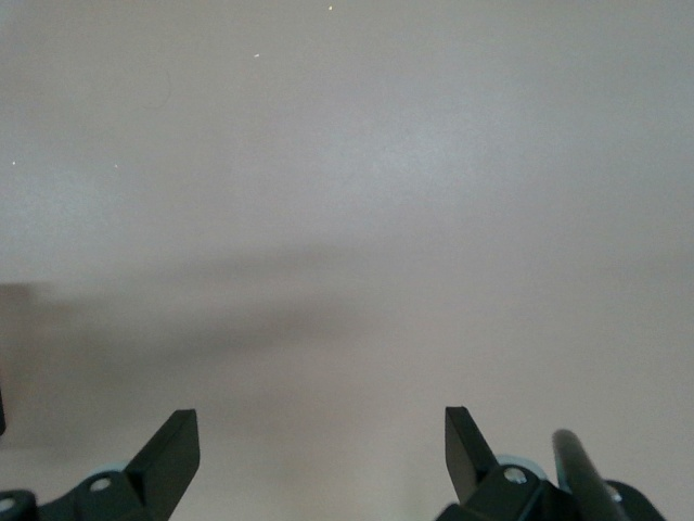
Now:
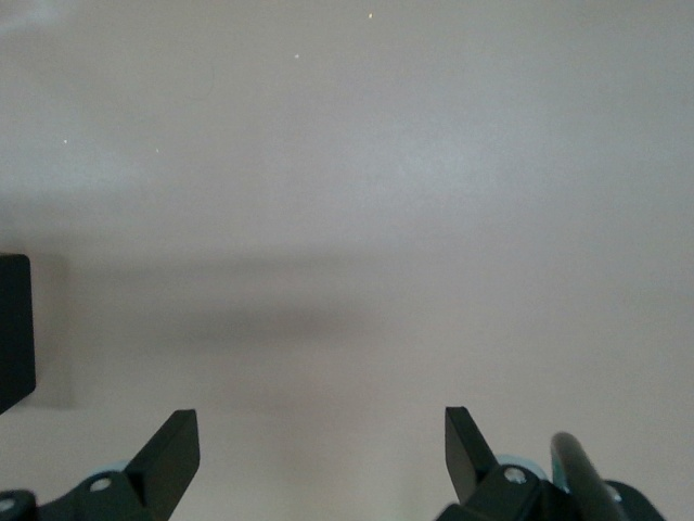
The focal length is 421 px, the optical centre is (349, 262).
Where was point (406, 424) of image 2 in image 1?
[402, 428]
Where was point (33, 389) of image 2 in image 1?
[3, 430]
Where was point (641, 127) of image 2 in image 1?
[615, 105]
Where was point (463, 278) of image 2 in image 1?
[448, 273]
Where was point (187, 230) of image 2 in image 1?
[156, 247]
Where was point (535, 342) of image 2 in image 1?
[525, 332]
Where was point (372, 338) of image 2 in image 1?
[360, 342]
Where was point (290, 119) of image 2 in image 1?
[255, 123]
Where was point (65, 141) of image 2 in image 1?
[14, 163]
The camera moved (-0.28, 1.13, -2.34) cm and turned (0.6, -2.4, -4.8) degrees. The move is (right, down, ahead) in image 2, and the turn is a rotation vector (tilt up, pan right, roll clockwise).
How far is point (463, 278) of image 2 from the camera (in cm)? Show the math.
Match in image 1: (448, 273)
Lens distortion: small
Corrected for the turn = (448, 273) rotated by (-0.6, 2.4, 4.8) degrees = (465, 287)
Shift in y = 287 - 278 = 9 px, too small to triangulate
Depth by eye ≈ 60.2 cm
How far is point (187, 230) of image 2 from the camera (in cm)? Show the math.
Match in image 1: (156, 247)
Lens distortion: small
Corrected for the turn = (156, 247) rotated by (-0.6, 2.4, 4.8) degrees = (179, 237)
Shift in x = 179 - 187 = -8 px, too small to triangulate
Depth by eye ≈ 61.1 cm
